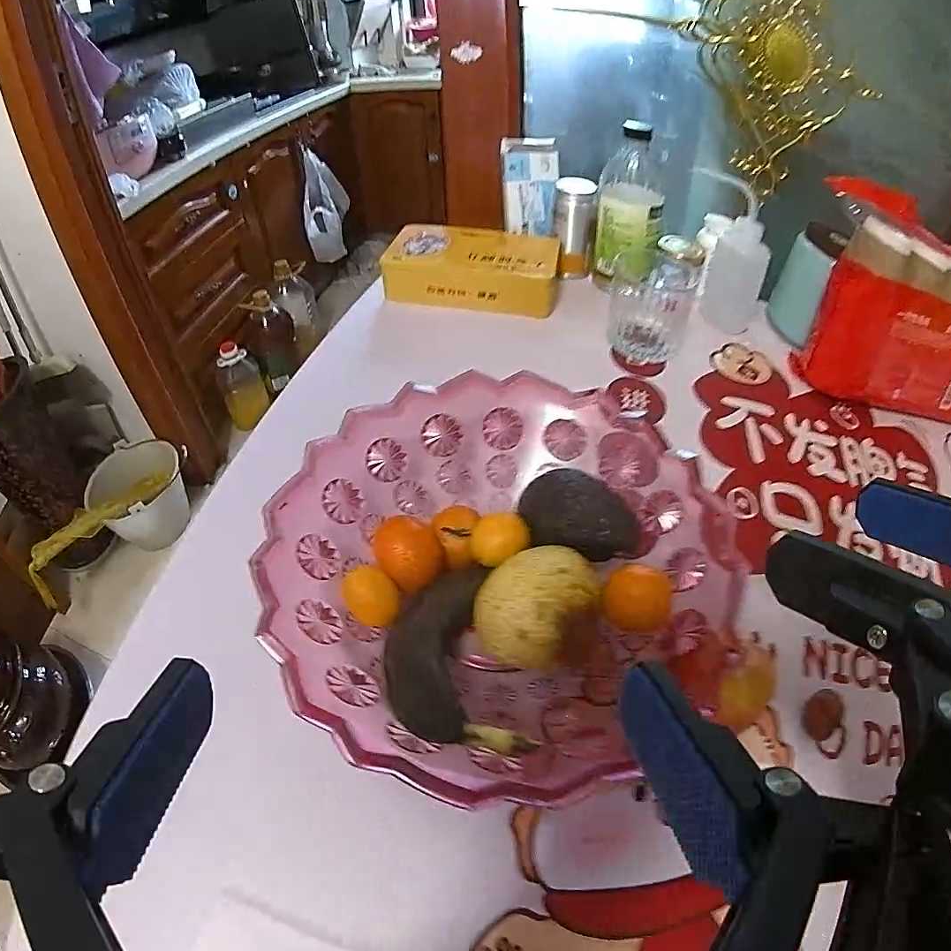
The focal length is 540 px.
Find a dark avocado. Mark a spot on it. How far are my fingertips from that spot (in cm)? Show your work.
Where the fingertips would meet: at (407, 660), depth ~ 13.1 cm
Dark avocado: at (567, 507), depth ~ 30.3 cm
Forward = object depth - fingertip depth = 30.3 - 13.1 = 17.2 cm
Right of the fingertips ~ 9.1 cm
Down from the fingertips ~ -4.1 cm
Distance = sqrt(forward**2 + right**2 + down**2) = sqrt(17.2**2 + 9.1**2 + (-4.1)**2) = 19.9 cm
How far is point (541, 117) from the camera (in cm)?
50.0
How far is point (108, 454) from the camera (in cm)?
128.2
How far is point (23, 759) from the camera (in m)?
0.80
